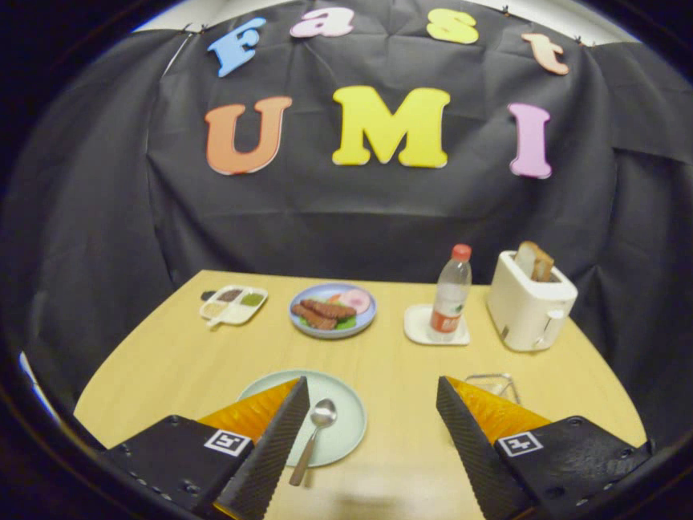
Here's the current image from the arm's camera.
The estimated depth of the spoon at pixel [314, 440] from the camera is 28 cm.
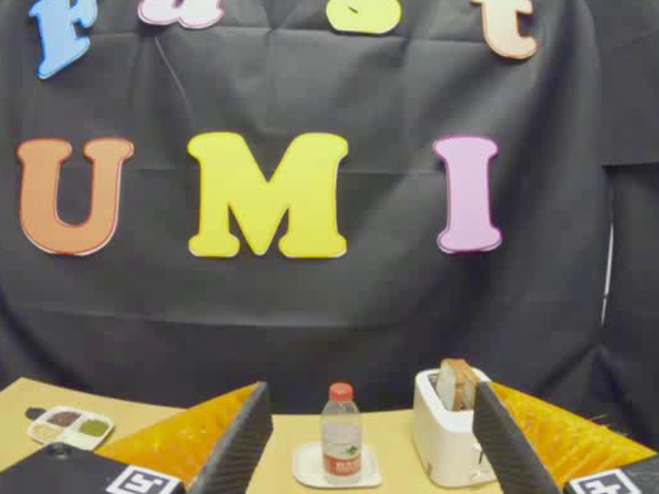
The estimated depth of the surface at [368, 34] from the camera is 87 cm.
